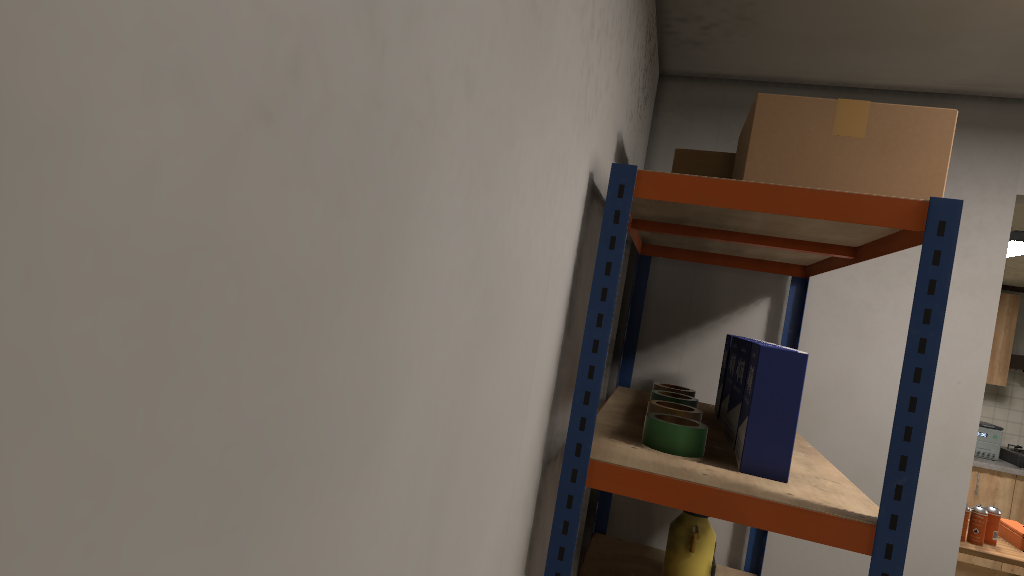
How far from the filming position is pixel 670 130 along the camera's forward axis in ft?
5.940

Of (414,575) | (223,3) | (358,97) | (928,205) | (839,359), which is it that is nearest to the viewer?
(223,3)

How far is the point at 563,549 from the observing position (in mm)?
885

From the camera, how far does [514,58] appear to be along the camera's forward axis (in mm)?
477

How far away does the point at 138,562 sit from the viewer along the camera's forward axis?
0.633 ft

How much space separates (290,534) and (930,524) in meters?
1.851

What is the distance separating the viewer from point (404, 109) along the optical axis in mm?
316

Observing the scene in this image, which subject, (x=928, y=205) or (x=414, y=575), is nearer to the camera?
(x=414, y=575)

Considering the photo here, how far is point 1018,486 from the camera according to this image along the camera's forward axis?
4.474 meters

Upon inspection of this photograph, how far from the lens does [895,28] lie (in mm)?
1350

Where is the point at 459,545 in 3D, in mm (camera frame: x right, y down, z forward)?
(-47, 229, 545)

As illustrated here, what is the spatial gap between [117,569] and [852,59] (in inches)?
70.16

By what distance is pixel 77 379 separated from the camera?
163mm

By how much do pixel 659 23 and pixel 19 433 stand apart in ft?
5.239

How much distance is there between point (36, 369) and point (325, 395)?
0.140 m

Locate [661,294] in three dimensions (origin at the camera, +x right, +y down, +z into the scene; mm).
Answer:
(438, 19, 1796)

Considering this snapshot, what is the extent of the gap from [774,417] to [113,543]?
92.1 centimetres

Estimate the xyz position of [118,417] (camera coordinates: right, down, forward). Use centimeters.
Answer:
(-11.4, 3.7, 17.7)

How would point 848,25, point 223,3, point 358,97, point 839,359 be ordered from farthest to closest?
point 839,359 → point 848,25 → point 358,97 → point 223,3

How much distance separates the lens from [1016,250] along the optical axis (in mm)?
3197

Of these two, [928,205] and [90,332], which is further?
[928,205]

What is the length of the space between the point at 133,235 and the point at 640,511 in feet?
5.930

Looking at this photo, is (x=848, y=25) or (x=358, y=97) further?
(x=848, y=25)
